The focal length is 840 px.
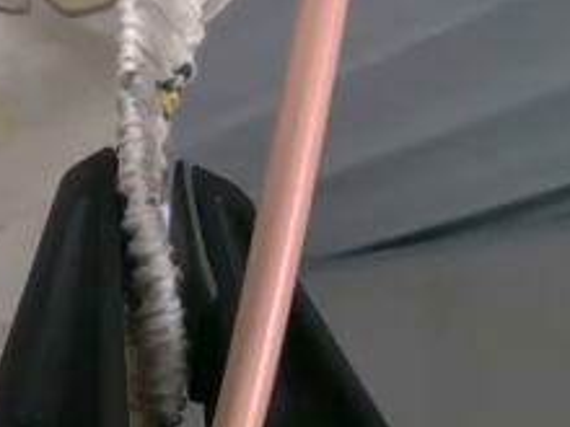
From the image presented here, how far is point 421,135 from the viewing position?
156.4 cm

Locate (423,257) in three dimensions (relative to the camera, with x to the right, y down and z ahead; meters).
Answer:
(0.206, 0.069, 1.400)

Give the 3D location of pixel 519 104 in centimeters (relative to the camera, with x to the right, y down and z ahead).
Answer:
(36.7, -17.8, 148.8)

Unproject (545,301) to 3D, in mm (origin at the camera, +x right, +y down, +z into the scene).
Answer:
(351, 123, 1285)

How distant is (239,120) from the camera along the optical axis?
1.500 meters

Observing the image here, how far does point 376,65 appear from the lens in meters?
1.436

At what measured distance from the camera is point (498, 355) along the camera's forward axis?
126.5cm

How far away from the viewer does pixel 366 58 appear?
1.423 meters

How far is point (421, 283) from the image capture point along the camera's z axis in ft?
4.522

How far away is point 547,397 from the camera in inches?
47.26

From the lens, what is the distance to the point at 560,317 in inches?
49.68

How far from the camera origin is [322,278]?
4.808ft
